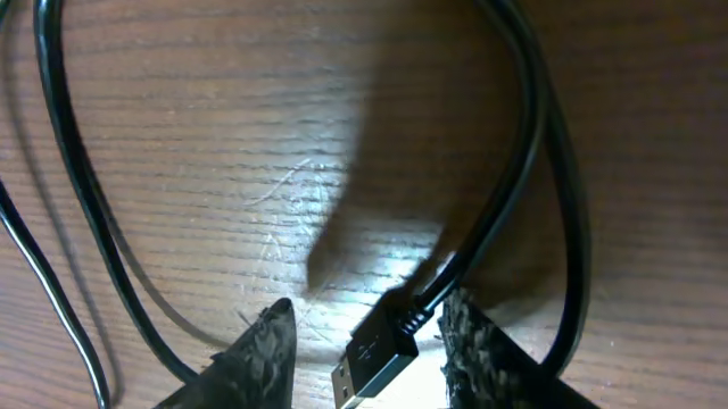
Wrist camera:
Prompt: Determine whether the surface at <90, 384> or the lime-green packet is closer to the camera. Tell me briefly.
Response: I'd need a view that shows the lime-green packet, and this one doesn't.

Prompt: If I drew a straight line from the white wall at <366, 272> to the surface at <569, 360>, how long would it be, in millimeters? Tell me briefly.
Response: I can't see the white wall here.

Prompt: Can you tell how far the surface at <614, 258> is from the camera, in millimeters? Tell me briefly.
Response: 81 millimetres or so.

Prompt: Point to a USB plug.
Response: <381, 355>

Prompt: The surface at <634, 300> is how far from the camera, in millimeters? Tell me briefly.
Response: Looks like 83 millimetres.

